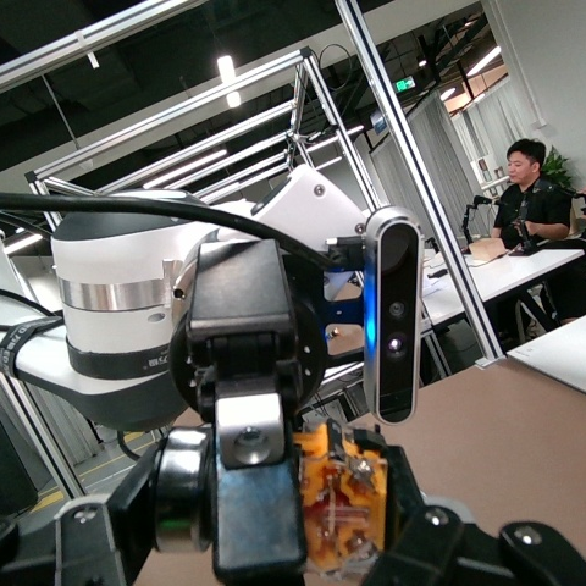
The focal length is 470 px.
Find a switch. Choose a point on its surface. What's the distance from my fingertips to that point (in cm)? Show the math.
Where the fingertips would meet: at (279, 466), depth: about 16.4 cm
Switch: at (346, 513), depth: about 12.8 cm
Ahead = object depth - fingertip depth = 12.8 - 16.4 = -3.6 cm
Right of the fingertips: about 2.0 cm
Down from the fingertips: about 0.0 cm
Distance = sqrt(ahead^2 + right^2 + down^2) = sqrt((-3.6)^2 + 2.0^2 + 0.0^2) = 4.1 cm
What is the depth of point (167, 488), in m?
0.129
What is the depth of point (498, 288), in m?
2.086
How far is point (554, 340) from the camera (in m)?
1.236
